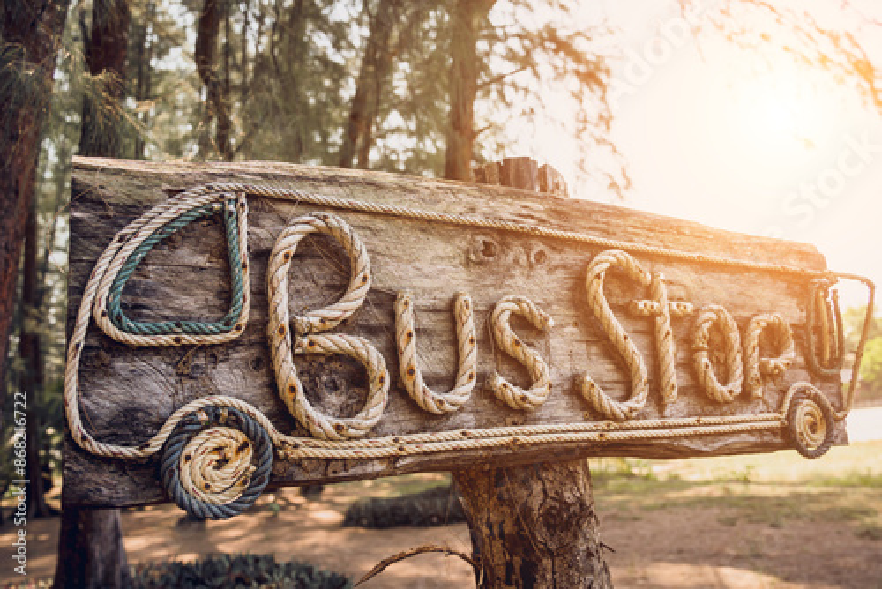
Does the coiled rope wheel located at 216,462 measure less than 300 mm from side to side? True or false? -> true
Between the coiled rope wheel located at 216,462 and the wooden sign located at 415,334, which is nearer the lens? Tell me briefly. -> The coiled rope wheel is nearer the lens.
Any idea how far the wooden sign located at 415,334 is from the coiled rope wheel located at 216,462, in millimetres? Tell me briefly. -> Around 333 mm, point to point.
